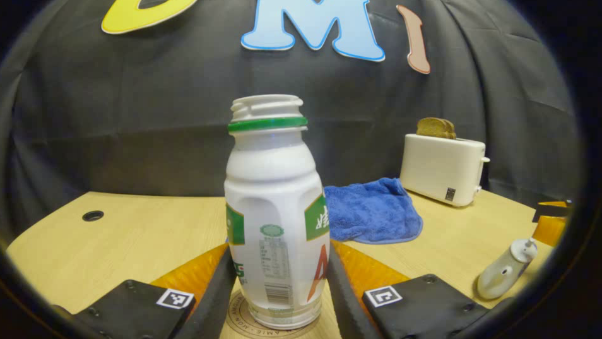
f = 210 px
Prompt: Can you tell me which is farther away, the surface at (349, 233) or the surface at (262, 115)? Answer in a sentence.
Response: My answer is the surface at (349, 233).

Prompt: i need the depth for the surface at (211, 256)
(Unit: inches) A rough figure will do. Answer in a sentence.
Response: The surface at (211, 256) sits about 4 inches away.

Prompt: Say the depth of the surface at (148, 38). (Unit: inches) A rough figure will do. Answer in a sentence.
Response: I'd estimate 11 inches.

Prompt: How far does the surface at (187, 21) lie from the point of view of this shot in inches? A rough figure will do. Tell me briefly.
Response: About 12 inches from the camera.

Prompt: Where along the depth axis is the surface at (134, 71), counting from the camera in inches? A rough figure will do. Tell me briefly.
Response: 12 inches.

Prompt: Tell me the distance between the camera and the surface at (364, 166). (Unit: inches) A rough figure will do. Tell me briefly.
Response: Depth: 20 inches.

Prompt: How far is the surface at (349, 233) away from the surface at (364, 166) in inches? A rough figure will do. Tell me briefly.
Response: Roughly 11 inches in a straight line.

